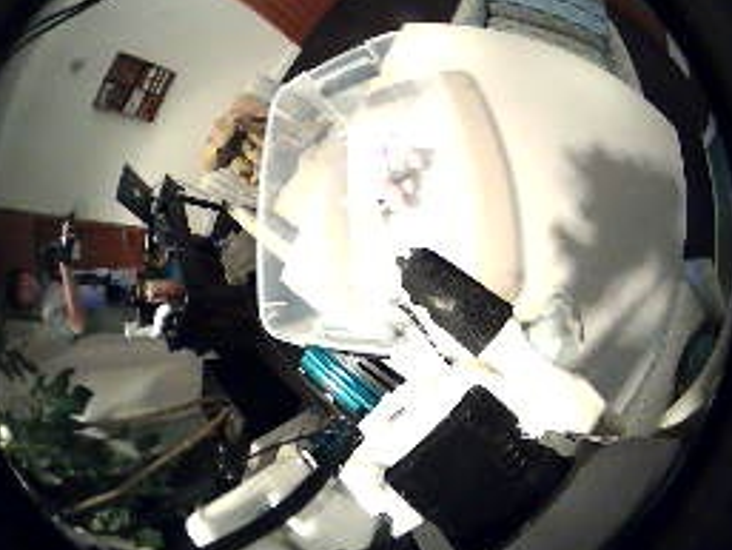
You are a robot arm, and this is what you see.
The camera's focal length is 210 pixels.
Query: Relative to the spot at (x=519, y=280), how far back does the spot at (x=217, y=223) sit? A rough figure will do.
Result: In this image, the spot at (x=217, y=223) is behind the spot at (x=519, y=280) by roughly 1.9m.
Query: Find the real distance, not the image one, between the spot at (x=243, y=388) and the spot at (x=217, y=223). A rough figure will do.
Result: The 3D distance between the spot at (x=243, y=388) and the spot at (x=217, y=223) comes to 1.9m.
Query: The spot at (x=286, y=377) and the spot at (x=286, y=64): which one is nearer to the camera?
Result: Between the spot at (x=286, y=377) and the spot at (x=286, y=64), the one closer to the camera is the spot at (x=286, y=377).
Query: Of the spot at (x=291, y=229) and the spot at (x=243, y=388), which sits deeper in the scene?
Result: Between the spot at (x=291, y=229) and the spot at (x=243, y=388), the one lying at greater depth is the spot at (x=243, y=388).
